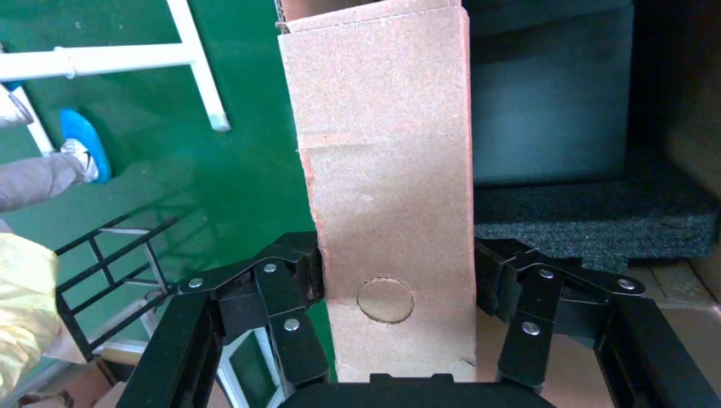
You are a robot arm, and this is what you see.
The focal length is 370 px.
Measured from the camera, point [59, 390] is 1.31 metres away.
The Euclidean distance from point [59, 390] to point [620, 26] measures 1.83 metres.
From the camera's viewpoint, the closer of point [677, 371] and point [170, 128] is point [677, 371].
